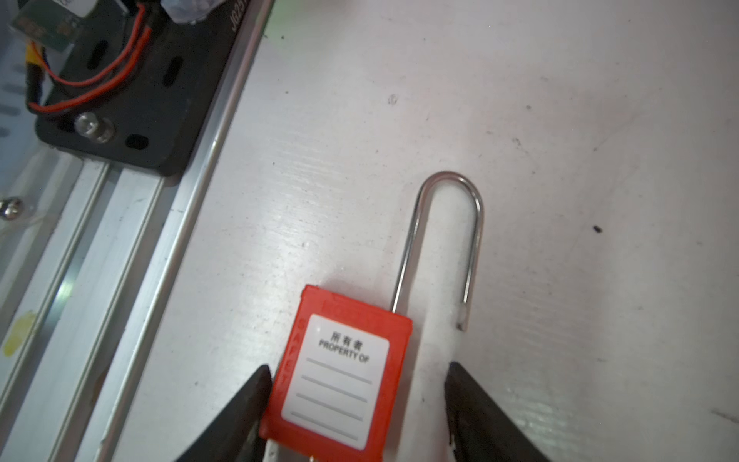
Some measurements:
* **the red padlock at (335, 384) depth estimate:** 8.1 cm
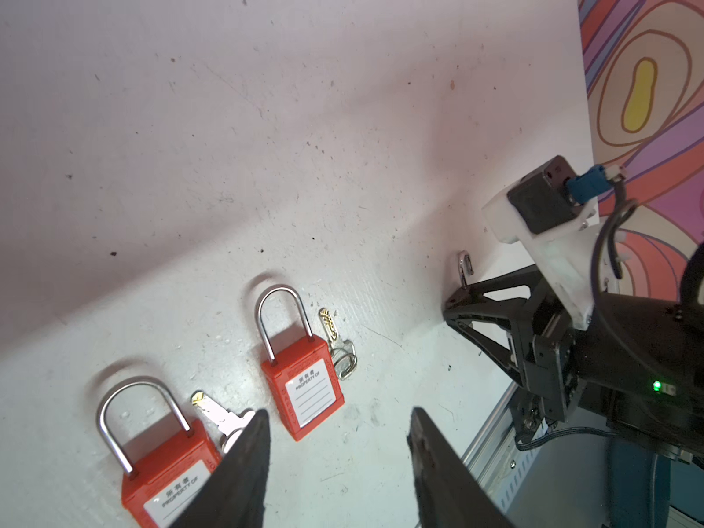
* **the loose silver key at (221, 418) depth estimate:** 16.8 cm
